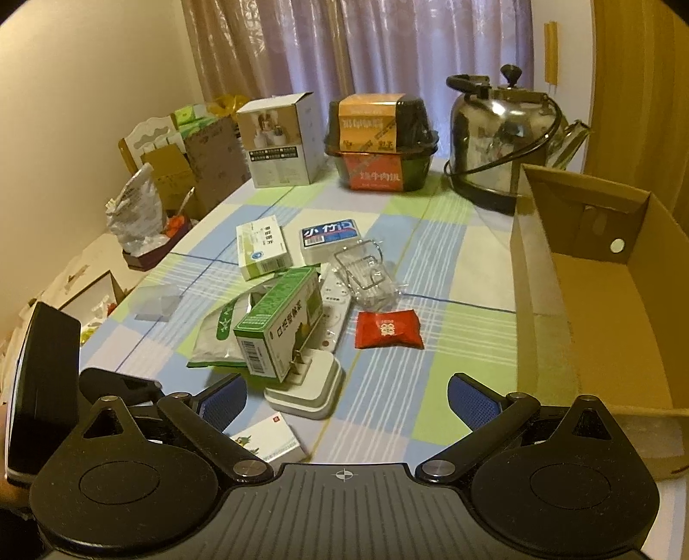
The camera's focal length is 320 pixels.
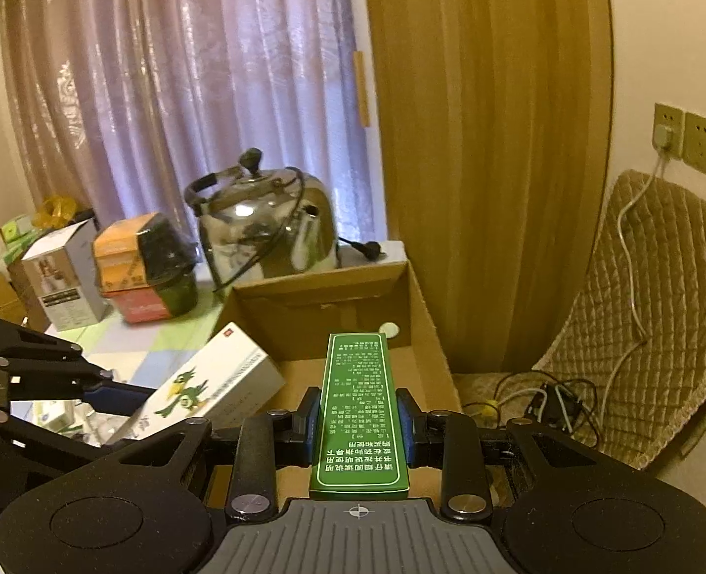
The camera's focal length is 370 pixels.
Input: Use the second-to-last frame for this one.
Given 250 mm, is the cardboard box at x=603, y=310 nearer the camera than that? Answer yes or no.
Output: no
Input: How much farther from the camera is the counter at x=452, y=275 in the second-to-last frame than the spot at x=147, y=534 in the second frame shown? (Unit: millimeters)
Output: 354
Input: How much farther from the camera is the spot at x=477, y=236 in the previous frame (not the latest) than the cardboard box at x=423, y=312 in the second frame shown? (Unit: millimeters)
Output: 101
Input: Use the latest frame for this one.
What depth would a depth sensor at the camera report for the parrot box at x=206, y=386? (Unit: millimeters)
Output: 169
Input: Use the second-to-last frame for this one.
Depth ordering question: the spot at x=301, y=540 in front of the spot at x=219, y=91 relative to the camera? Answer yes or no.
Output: yes
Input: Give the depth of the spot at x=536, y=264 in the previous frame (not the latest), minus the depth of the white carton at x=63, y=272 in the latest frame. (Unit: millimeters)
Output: -304
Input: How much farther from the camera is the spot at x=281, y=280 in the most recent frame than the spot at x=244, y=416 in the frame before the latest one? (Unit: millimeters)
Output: 130
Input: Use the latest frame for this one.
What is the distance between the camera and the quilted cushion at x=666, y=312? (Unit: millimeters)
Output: 436
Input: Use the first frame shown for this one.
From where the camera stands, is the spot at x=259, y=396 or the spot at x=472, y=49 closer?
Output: spot at x=259, y=396
